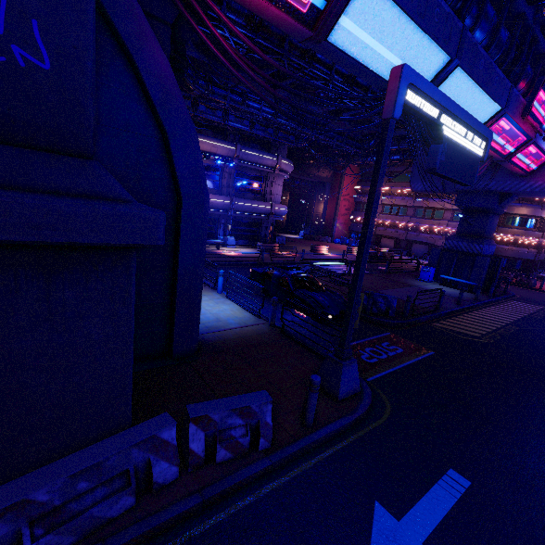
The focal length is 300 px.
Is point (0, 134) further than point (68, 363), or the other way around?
point (68, 363)

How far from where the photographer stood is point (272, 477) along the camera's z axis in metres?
4.92

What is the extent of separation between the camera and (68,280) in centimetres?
361

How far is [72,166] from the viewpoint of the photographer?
11.8 ft

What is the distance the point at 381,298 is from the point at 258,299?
5.81m

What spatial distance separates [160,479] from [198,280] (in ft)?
14.4

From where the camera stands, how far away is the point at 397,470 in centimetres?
543

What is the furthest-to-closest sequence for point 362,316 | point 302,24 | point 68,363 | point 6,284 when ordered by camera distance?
point 362,316
point 302,24
point 68,363
point 6,284

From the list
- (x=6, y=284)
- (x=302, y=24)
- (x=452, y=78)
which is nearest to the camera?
(x=6, y=284)

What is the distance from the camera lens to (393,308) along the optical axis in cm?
1382

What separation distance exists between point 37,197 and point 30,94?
1277mm

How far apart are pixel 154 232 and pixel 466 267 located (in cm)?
2537

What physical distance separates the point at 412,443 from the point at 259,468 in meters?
3.43

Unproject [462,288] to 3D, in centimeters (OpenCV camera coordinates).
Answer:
(1121, 97, 1768)

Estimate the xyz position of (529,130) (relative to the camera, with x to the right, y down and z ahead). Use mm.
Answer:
(12675, -7009, 14858)

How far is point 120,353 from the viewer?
4.22m

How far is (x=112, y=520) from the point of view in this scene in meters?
3.77

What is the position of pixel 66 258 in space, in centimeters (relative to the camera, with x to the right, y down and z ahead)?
(-248, -17, 354)

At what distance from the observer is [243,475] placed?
468cm

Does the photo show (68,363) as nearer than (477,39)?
Yes

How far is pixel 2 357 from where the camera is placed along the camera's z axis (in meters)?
3.39

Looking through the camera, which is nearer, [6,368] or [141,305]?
[6,368]

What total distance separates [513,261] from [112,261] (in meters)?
42.6
